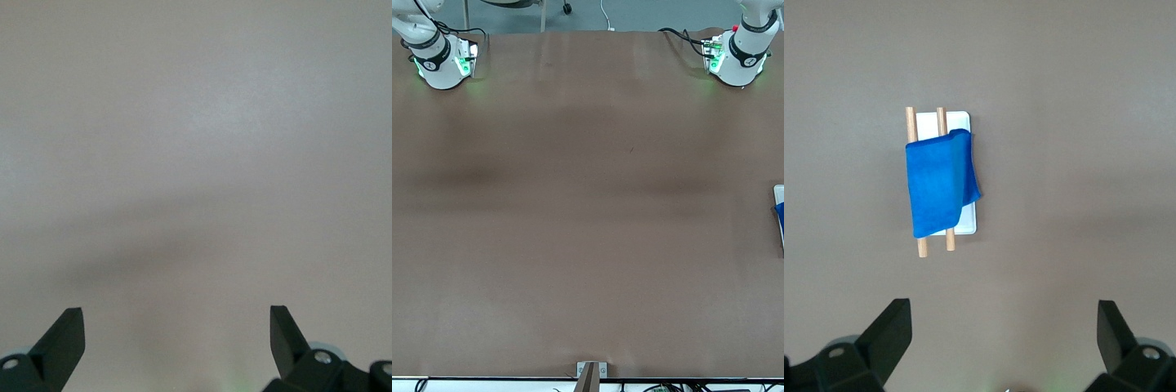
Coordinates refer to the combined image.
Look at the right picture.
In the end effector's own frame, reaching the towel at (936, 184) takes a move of 13.0 centimetres left, 5.7 centimetres up and 34.3 centimetres forward.
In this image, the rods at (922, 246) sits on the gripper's left.
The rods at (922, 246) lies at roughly 51.4 centimetres from the camera.
